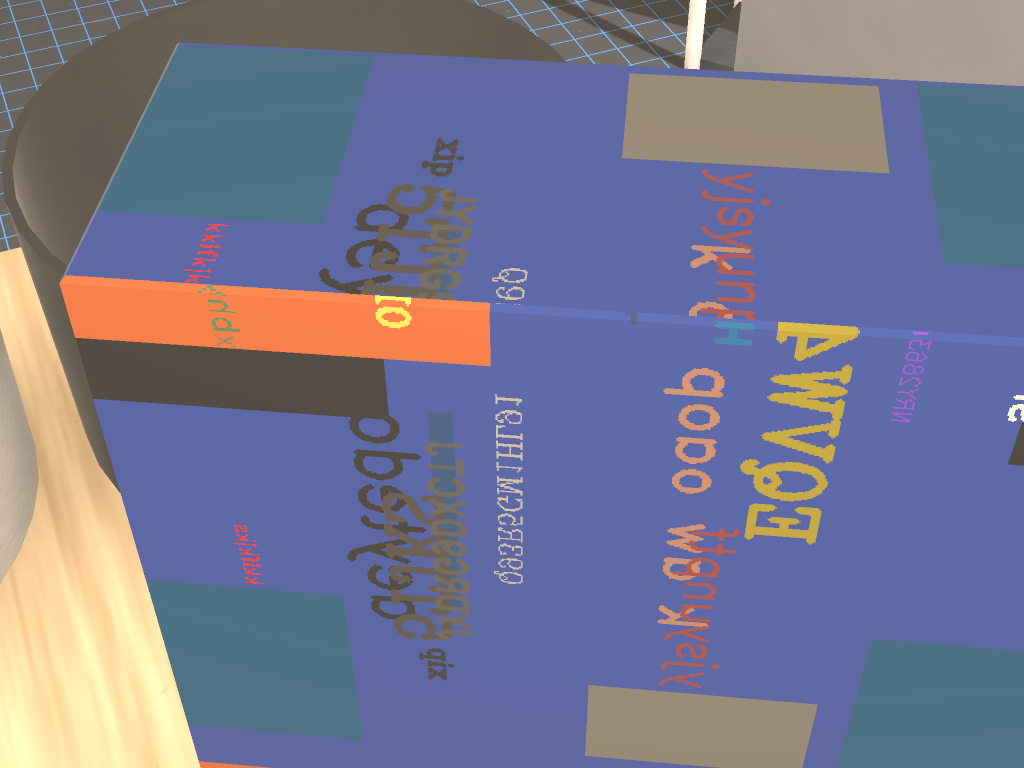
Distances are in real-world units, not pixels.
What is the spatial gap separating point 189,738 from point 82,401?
10.7 centimetres

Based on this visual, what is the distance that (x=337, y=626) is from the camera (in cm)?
24.5

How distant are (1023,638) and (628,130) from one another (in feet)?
0.324

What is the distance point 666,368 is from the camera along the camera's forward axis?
196 millimetres

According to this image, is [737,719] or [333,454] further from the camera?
[737,719]

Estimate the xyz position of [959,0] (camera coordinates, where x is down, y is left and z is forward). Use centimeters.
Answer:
(-12.4, -14.4, 47.9)

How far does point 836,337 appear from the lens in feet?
0.622

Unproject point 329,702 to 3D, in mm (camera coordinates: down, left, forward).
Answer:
(56, 32, 262)

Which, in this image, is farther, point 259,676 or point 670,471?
point 259,676

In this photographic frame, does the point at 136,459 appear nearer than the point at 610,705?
Yes

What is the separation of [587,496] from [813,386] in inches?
1.52

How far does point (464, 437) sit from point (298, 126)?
0.053m

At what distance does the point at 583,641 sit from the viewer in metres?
0.241

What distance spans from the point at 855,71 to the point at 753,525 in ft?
1.212

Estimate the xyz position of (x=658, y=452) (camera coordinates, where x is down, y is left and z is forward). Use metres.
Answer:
(0.010, -0.021, 0.208)

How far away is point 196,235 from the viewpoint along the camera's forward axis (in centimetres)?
20.3

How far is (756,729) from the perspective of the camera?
25.4cm

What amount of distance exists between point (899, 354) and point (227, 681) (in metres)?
0.134

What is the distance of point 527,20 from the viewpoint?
6.208 ft

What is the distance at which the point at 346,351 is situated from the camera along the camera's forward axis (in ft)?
0.658

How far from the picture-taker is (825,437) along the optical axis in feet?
0.664
